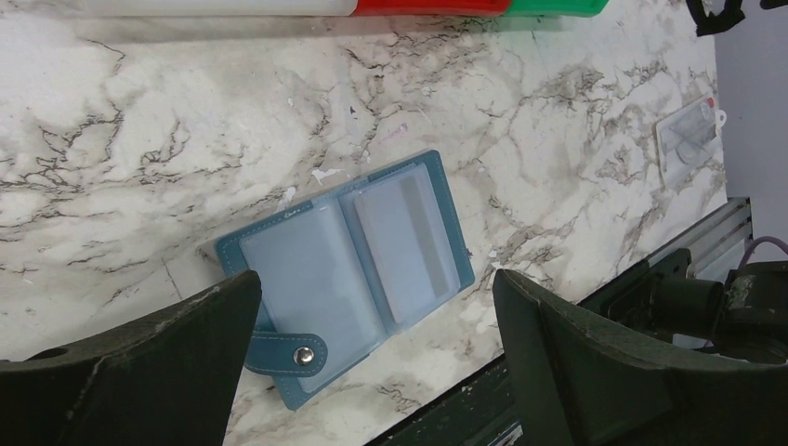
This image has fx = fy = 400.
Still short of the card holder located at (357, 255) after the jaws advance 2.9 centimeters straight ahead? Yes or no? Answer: Yes
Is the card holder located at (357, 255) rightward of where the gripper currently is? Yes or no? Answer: No
